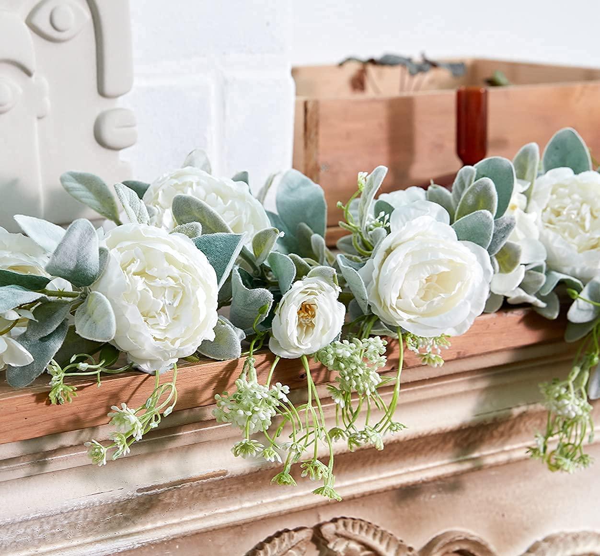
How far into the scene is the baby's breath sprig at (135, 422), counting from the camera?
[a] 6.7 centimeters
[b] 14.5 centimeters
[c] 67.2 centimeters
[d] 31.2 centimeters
c
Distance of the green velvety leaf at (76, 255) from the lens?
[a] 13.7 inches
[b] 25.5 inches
b
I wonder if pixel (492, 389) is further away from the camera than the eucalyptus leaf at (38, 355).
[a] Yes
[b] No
a
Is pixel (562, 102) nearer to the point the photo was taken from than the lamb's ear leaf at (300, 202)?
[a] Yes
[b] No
b
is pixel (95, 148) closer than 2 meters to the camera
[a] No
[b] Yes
b
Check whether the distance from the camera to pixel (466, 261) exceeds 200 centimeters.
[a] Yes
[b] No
b
